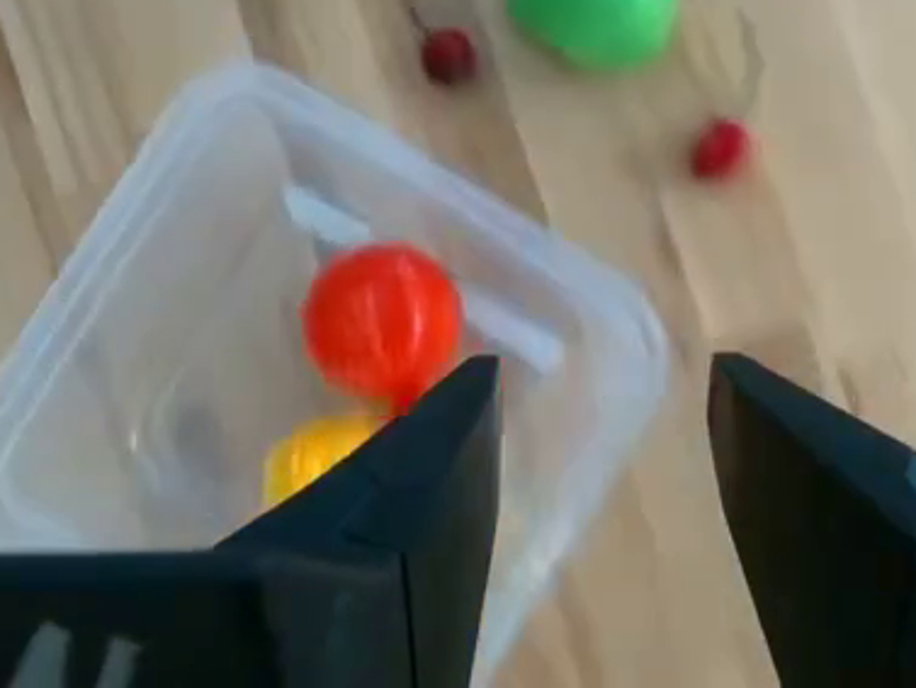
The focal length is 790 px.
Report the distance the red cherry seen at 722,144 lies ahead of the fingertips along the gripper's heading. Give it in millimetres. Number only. 193
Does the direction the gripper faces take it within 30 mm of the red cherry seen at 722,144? No.
